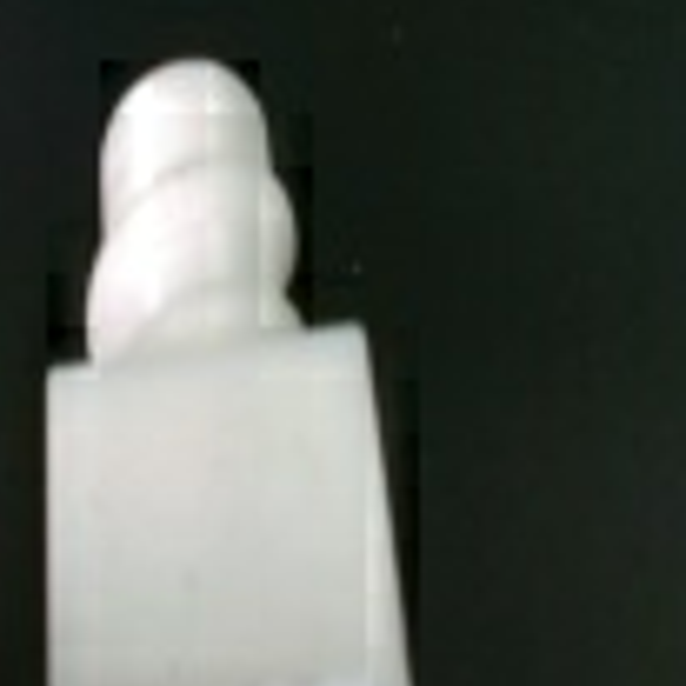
1. Quick one: depth of the surface at (x=682, y=149)? Round it. Answer in a sentence.
Its depth is about 0.16 m.
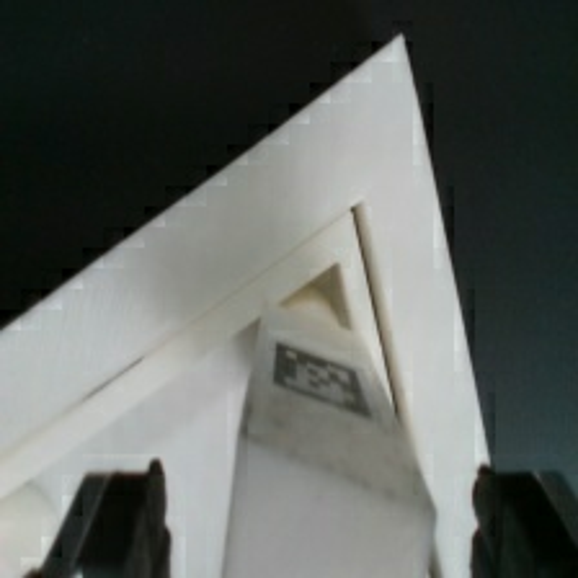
2. Quick one: depth of the surface at (x=86, y=334)? Round it. Answer in a sentence.
Its depth is about 0.12 m.
